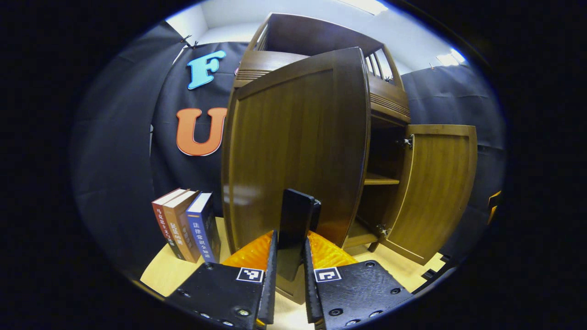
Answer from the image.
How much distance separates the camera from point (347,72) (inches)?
4.2 inches.
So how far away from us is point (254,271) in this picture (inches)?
2.4 inches.
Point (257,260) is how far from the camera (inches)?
3.1 inches.
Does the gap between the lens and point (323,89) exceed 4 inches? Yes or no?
Yes.
